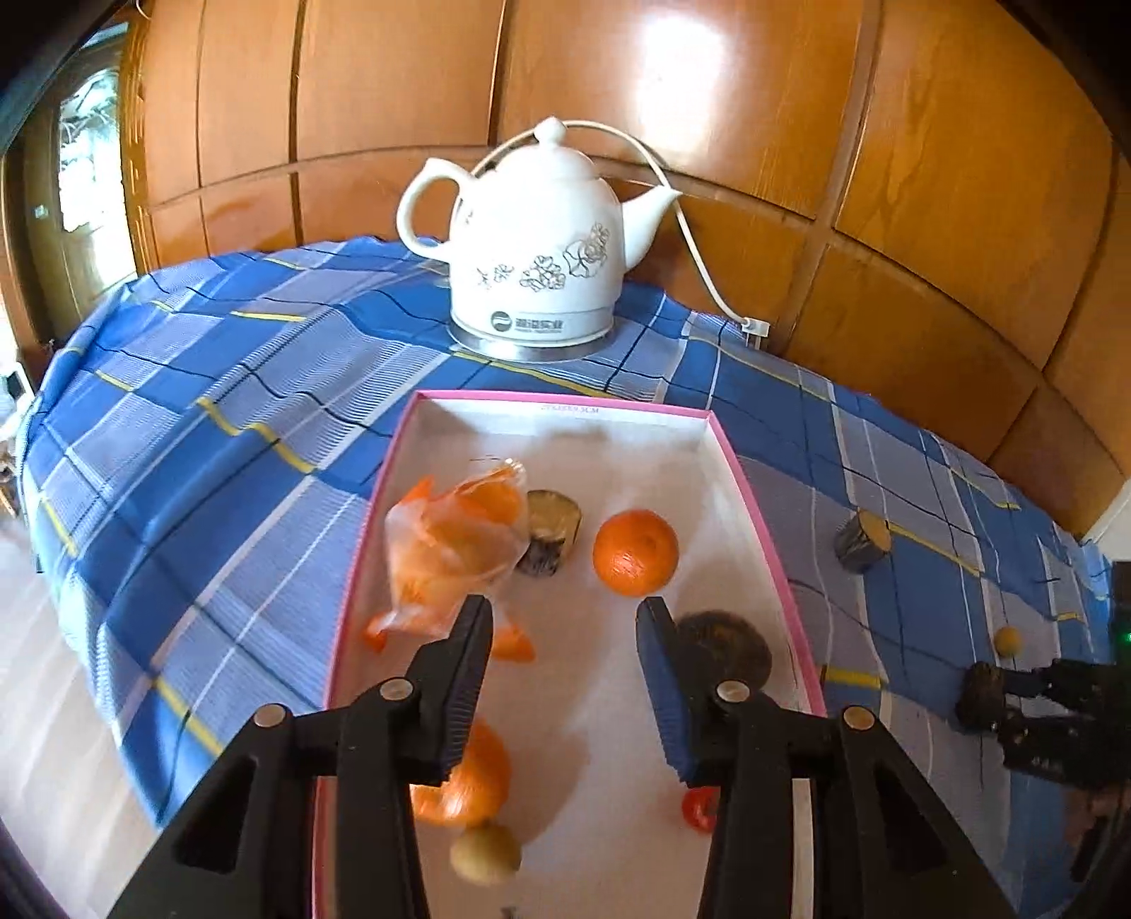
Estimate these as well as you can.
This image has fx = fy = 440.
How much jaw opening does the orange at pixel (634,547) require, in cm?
4 centimeters
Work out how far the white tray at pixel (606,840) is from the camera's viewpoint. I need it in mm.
123 millimeters
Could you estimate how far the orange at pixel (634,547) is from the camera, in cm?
18 centimeters
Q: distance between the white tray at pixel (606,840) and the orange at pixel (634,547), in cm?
12 centimeters
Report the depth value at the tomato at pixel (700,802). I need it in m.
0.12 meters
